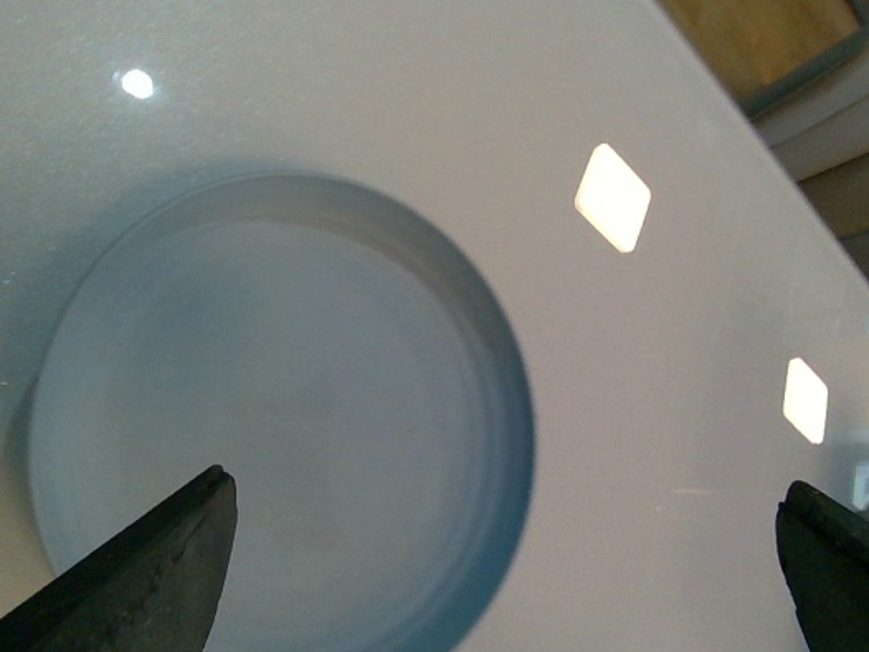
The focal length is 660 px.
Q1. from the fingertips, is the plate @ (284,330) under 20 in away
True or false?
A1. true

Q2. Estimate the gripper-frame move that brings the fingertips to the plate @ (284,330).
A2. left 2.9 in / down 2.2 in / forward 6.4 in

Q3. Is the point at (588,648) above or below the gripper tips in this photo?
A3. below

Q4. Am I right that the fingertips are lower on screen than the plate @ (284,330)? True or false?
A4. true

